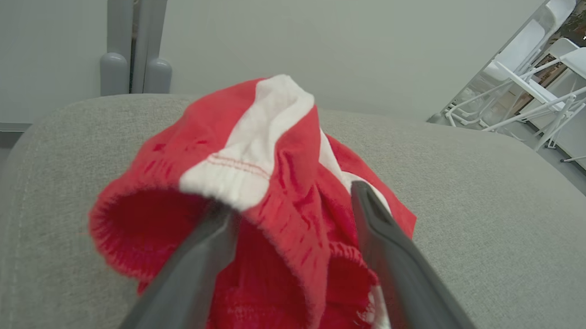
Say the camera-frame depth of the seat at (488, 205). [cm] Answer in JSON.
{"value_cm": 32.0}

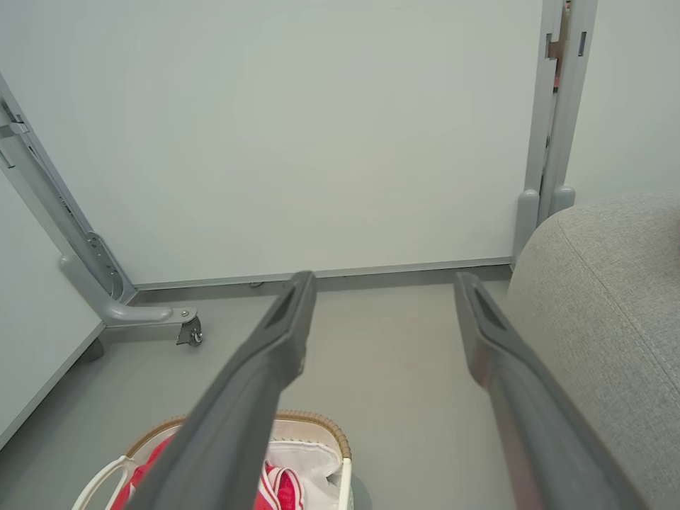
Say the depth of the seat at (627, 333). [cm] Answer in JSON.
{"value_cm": 25.3}

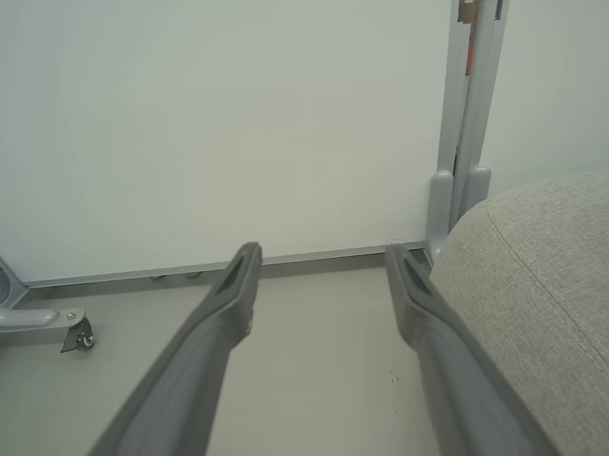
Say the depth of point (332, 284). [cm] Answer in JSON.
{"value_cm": 68.7}

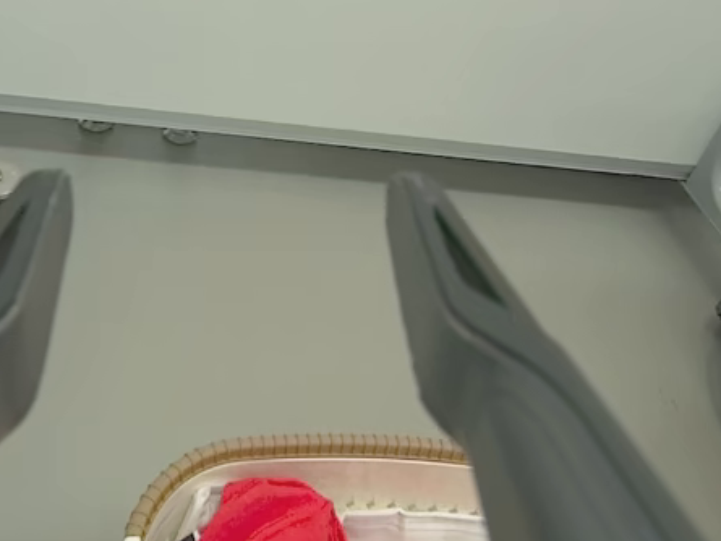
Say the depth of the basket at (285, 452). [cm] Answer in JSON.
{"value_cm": 45.4}

